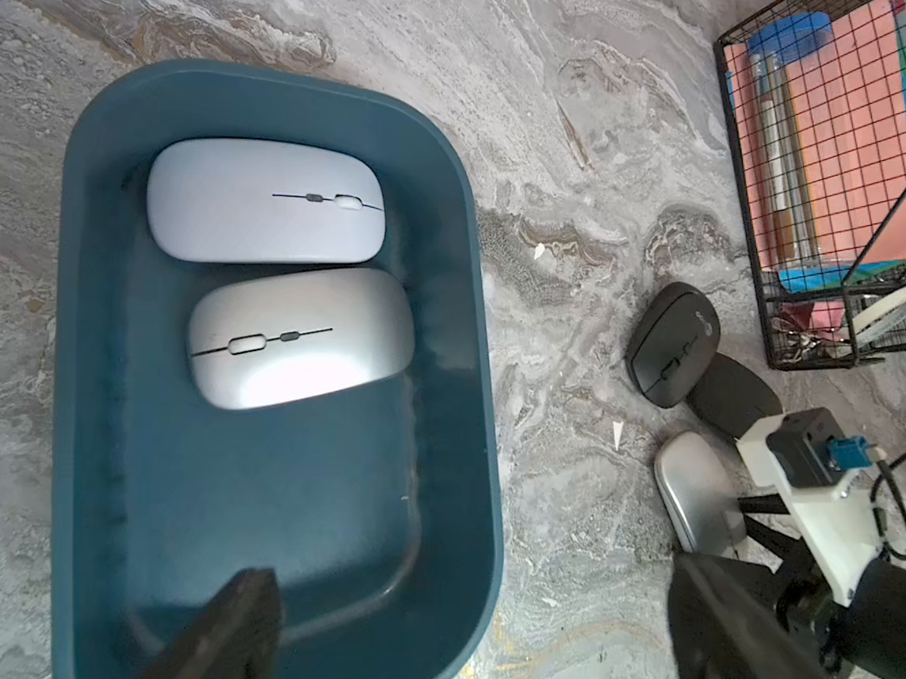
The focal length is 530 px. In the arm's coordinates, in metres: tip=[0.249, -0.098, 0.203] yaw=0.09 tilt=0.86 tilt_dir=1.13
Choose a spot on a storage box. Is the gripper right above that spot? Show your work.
Storage box: at (472, 371)
Going straight down, the gripper lands at: (272, 480)
Gap right in the image ≈ 0.079 m
Gap up in the image ≈ 0.048 m
Image right, in the arm's axes = (cos(yaw), sin(yaw)) = (cos(0.09), sin(0.09)) = (0.996, 0.090)
Image up, in the arm's axes = (-sin(yaw), cos(yaw)) = (-0.090, 0.996)
Move = gap right × image right + gap up × image up = 0.079 × (0.996, 0.090) + 0.048 × (-0.090, 0.996) = (0.074, 0.055) m
Target = tip + move = (0.249, -0.098) + (0.074, 0.055) = (0.323, -0.043) m
Distance to move = √(0.074² + 0.055²) = 0.092 m
Lined up (within 0.02 m)? 0.092 ≥ 0.02, so no
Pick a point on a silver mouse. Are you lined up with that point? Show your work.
Silver mouse: at (296, 337)
Going straight down, the gripper lands at: (272, 480)
Gap right in the image ≈ 0.002 m
Gap up in the image ≈ 0.062 m
Image right, in the arm's axes = (cos(yaw), sin(yaw)) = (cos(0.09), sin(0.09)) = (0.996, 0.090)
Image up, in the arm's axes = (-sin(yaw), cos(yaw)) = (-0.090, 0.996)
Move = gap right × image right + gap up × image up = 0.002 × (0.996, 0.090) + 0.062 × (-0.090, 0.996) = (-0.004, 0.062) m
Target = tip + move = (0.249, -0.098) + (-0.004, 0.062) = (0.245, -0.036) m
Distance to move = √((-0.004)² + 0.062²) = 0.062 m
Lined up (within 0.02 m)? 0.062 ≥ 0.02, so no
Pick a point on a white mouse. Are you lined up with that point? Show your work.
White mouse: at (255, 202)
Going straight down, the gripper lands at: (272, 480)
Gap right in the image ≈ -0.022 m
Gap up in the image ≈ 0.120 m
Image right, in the arm's axes = (cos(yaw), sin(yaw)) = (cos(0.09), sin(0.09)) = (0.996, 0.090)
Image up, in the arm's axes = (-sin(yaw), cos(yaw)) = (-0.090, 0.996)
Move = gap right × image right + gap up × image up = -0.022 × (0.996, 0.090) + 0.120 × (-0.090, 0.996) = (-0.033, 0.118) m
Target = tip + move = (0.249, -0.098) + (-0.033, 0.118) = (0.216, 0.020) m
Distance to move = √((-0.033)² + 0.118²) = 0.123 m
Lined up (within 0.02 m)? 0.123 ≥ 0.02, so no
